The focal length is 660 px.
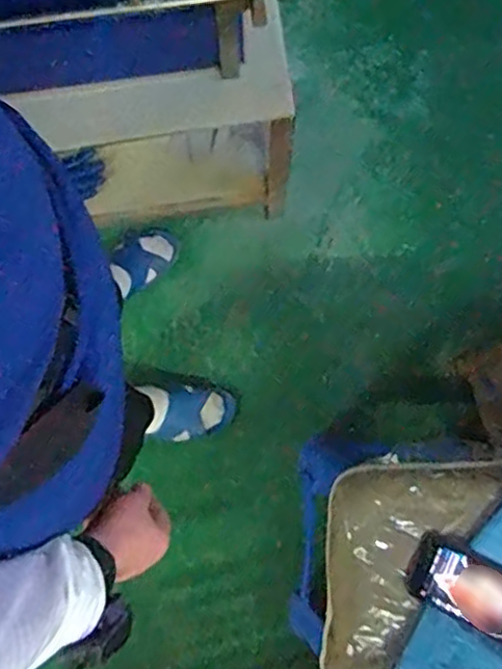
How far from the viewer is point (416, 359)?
4.457 ft

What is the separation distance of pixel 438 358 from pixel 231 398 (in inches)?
16.93

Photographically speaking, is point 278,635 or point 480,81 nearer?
point 278,635

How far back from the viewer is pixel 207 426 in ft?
4.36

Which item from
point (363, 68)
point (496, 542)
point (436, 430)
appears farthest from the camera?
point (363, 68)

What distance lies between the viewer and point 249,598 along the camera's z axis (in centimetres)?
133.8

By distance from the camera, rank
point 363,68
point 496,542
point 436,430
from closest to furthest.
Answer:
point 496,542 → point 436,430 → point 363,68

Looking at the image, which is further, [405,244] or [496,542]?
[405,244]

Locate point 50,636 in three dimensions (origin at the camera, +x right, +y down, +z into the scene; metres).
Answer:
(-0.136, 0.205, 0.463)

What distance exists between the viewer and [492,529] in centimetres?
86.6

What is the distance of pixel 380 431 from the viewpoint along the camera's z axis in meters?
1.30

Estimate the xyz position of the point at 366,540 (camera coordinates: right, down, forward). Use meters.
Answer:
(0.153, 0.273, 0.889)

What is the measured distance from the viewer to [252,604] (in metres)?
1.33

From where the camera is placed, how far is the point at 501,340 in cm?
134.4

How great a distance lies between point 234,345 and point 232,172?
34.8cm

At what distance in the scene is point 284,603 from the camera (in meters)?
1.30

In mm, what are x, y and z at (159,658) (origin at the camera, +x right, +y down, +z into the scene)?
(-181, 643, 1353)

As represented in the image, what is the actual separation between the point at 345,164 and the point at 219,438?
0.65 meters

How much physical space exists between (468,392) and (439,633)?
574 millimetres

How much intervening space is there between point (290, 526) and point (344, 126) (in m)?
0.86

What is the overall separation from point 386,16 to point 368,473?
44.76 inches

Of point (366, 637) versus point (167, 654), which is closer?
point (366, 637)

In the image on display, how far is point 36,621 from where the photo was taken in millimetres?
439
